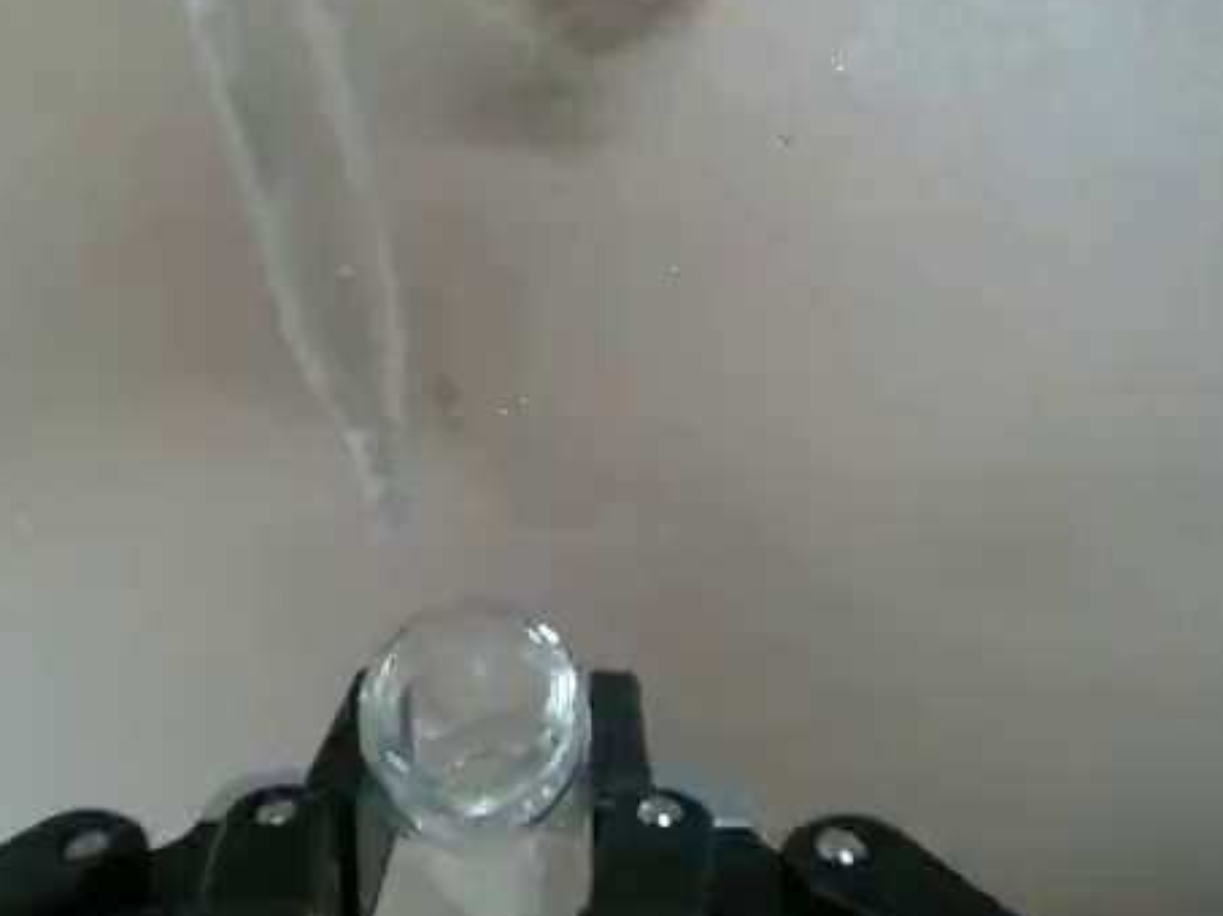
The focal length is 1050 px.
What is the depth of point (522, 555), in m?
0.312
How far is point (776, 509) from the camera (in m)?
0.307
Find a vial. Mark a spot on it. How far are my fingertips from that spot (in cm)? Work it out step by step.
Where the fingertips would meet: at (500, 728), depth ≈ 15.6 cm
Vial: at (473, 722), depth ≈ 12.9 cm
Ahead = object depth − fingertip depth = 12.9 − 15.6 = -2.7 cm
Right of the fingertips ≈ -0.2 cm
Down from the fingertips ≈ -0.9 cm
Total distance = √(ahead² + right² + down²) = √((-2.7)² + (-0.2)² + (-0.9)²) = 2.9 cm
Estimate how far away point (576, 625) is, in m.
0.306
